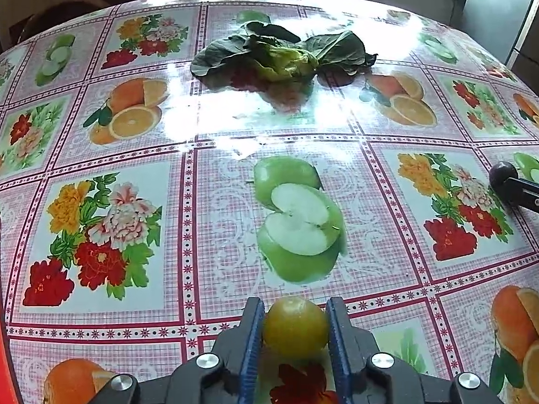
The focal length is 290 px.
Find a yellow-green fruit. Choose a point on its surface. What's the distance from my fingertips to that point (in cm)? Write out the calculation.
Where the fingertips would meet: at (293, 306), depth ≈ 13.1 cm
Yellow-green fruit: at (296, 328), depth ≈ 10.7 cm
Forward = object depth - fingertip depth = 10.7 - 13.1 = -2.4 cm
Right of the fingertips ≈ 0.1 cm
Down from the fingertips ≈ 0.3 cm
Total distance = √(forward² + right² + down²) = √((-2.4)² + 0.1² + 0.3²) = 2.4 cm
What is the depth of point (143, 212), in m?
0.153
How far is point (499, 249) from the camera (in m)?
0.167
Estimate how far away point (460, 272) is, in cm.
15.4
